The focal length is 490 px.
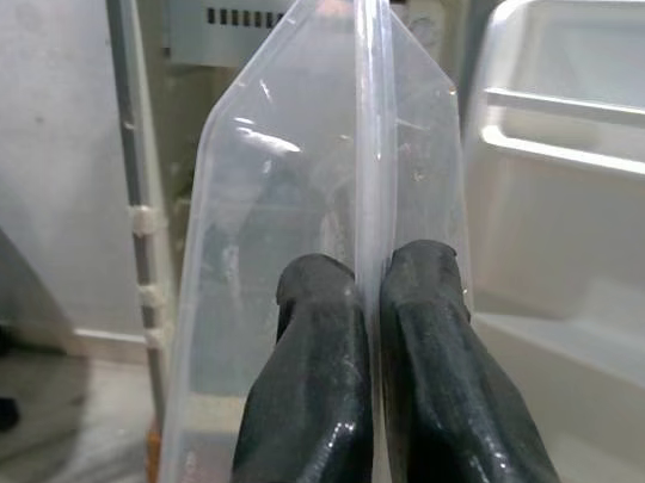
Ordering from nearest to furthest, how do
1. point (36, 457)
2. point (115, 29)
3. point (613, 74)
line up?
point (613, 74), point (115, 29), point (36, 457)

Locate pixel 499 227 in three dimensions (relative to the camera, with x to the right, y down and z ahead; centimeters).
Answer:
(18.0, -1.4, 48.3)

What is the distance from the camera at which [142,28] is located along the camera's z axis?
579 millimetres

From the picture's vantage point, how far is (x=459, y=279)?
86mm

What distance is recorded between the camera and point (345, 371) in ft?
0.202

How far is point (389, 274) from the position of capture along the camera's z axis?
8.8 centimetres

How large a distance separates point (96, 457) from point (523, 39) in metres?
1.077

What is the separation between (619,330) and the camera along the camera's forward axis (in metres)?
0.487

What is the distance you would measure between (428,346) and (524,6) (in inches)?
18.89

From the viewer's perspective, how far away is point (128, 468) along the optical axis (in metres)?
0.986

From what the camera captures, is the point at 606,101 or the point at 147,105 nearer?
the point at 606,101

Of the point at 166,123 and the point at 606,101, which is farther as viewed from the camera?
the point at 166,123

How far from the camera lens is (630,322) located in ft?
1.571

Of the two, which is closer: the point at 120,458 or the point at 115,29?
the point at 115,29

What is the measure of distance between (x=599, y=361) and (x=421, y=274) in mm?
477

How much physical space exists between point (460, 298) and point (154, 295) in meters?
0.679

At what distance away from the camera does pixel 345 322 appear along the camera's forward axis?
7.1cm

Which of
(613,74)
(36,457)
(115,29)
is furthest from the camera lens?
(36,457)

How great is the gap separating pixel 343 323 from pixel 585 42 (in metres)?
0.472

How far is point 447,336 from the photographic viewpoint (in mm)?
65

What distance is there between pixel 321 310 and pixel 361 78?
55 millimetres

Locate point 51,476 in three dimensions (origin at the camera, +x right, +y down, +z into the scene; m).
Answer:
(-0.543, 0.473, 0.962)

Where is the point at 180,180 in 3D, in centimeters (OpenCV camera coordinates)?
(-21.3, -9.1, 73.1)
